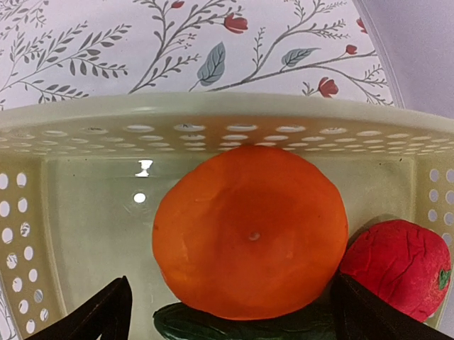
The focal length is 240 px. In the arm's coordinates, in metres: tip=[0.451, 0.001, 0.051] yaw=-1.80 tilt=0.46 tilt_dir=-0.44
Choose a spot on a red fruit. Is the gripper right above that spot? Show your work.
Red fruit: pixel (399, 260)
Spot straight below the gripper: (231, 292)
Error right in the picture ≈ 0.084 m
Error up in the picture ≈ 0.004 m
Picture right, in the arm's axes = (cos(yaw), sin(yaw)) = (cos(-1.80), sin(-1.80)) = (-0.227, -0.974)
Picture up, in the arm's axes = (-sin(yaw), cos(yaw)) = (0.974, -0.227)
Move = error right * picture right + error up * picture up = 0.084 * (-0.227, -0.974) + 0.004 * (0.974, -0.227) = (-0.015, -0.083) m
New position = tip + move = (0.451, 0.001) + (-0.015, -0.083) = (0.436, -0.082) m
Length of the move = sqrt((-0.015)^2 + (-0.083)^2) = 0.084 m
Lined up (within 0.02 m)? 0.084 >= 0.02, so no
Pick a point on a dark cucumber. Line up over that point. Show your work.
Dark cucumber: pixel (177, 321)
Spot straight below the gripper: (231, 292)
Error right in the picture ≈ -0.025 m
Error up in the picture ≈ -0.021 m
Picture right, in the arm's axes = (cos(yaw), sin(yaw)) = (cos(-1.80), sin(-1.80)) = (-0.227, -0.974)
Picture up, in the arm's axes = (-sin(yaw), cos(yaw)) = (0.974, -0.227)
Move = error right * picture right + error up * picture up = -0.025 * (-0.227, -0.974) + (-0.021) * (0.974, -0.227) = (-0.015, 0.029) m
New position = tip + move = (0.451, 0.001) + (-0.015, 0.029) = (0.436, 0.030) m
Length of the move = sqrt((-0.015)^2 + 0.029^2) = 0.033 m
Already lined up (within 0.02 m)? 0.033 >= 0.02, so no
